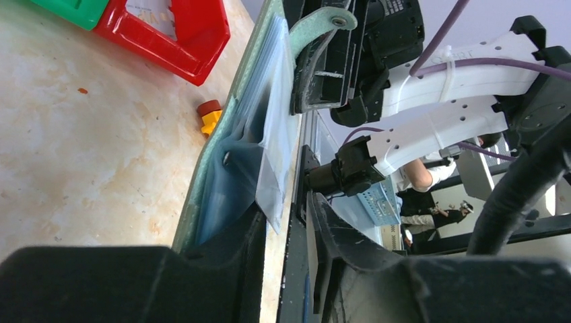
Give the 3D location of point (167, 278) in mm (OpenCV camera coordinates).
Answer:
(-14, 14, 34)

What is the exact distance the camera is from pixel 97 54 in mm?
258

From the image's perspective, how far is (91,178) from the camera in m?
0.22

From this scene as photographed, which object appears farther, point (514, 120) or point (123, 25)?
point (514, 120)

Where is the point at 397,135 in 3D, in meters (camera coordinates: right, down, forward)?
(0.178, -0.043, 0.483)

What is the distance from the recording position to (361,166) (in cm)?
50.3

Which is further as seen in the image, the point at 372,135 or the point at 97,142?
the point at 372,135

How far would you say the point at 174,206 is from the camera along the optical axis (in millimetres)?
282

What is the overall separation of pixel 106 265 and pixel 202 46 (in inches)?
13.37

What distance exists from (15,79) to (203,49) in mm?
175

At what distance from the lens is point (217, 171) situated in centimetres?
10.6

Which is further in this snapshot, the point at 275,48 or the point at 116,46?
the point at 116,46

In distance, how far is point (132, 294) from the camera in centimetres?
3.1

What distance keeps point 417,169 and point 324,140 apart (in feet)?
3.00

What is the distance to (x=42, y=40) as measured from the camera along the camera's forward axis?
21.8cm

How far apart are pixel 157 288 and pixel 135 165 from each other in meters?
0.26

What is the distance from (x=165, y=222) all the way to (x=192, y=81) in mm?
155

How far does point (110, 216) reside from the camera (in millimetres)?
222

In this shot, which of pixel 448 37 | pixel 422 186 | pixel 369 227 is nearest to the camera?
pixel 448 37

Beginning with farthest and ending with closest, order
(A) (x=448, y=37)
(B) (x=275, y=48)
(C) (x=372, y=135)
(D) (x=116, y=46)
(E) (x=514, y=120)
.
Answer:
(A) (x=448, y=37) → (C) (x=372, y=135) → (E) (x=514, y=120) → (D) (x=116, y=46) → (B) (x=275, y=48)

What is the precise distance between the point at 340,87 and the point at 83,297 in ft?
0.73

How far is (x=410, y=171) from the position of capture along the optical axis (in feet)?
4.99

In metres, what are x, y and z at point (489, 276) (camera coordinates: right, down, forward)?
(0.025, 0.015, 0.037)
